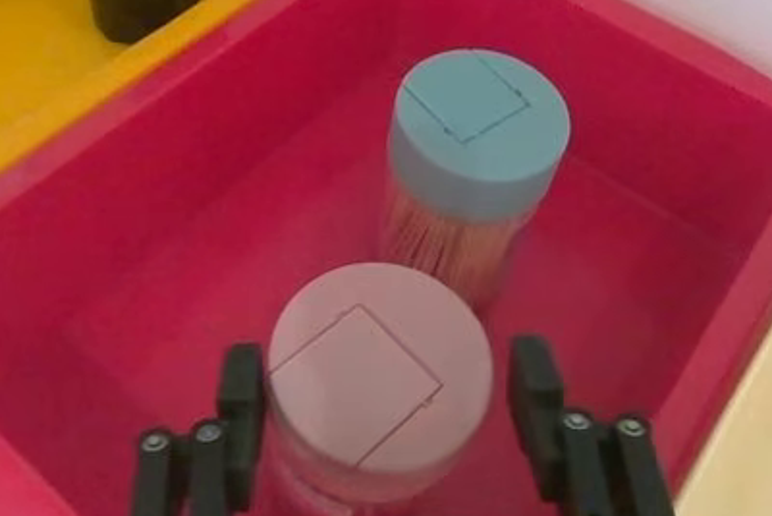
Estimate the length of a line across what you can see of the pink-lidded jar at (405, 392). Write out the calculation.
Actual size ≈ 4.8 cm
Endpoints: (271, 396), (491, 391)
Size in the image = √((491 - 271)² + (396 - 391)²) = 220 px
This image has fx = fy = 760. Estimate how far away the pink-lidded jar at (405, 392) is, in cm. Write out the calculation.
Distance = focal length · actual size / size in the image = 760 · 4.8 / 220 = 16.6 cm
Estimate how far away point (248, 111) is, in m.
0.265
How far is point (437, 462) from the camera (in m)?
0.156
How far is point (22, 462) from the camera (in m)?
0.158
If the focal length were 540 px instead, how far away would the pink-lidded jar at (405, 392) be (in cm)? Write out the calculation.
Distance = focal length · actual size / size in the image = 540 · 4.8 / 220 = 11.8 cm
